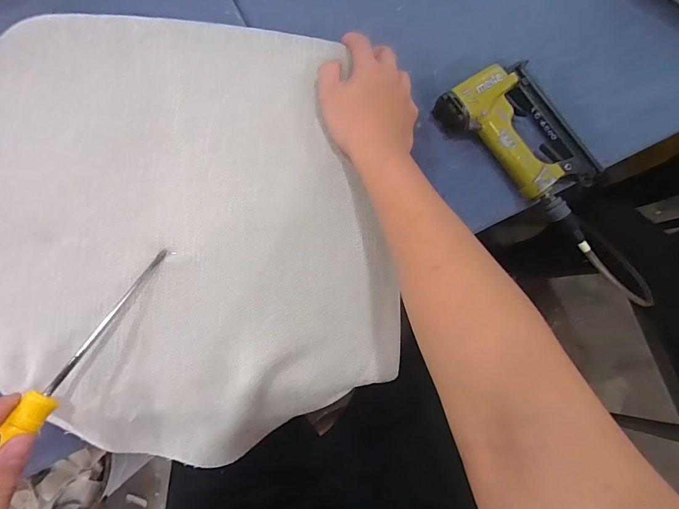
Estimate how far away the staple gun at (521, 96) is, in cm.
45.4
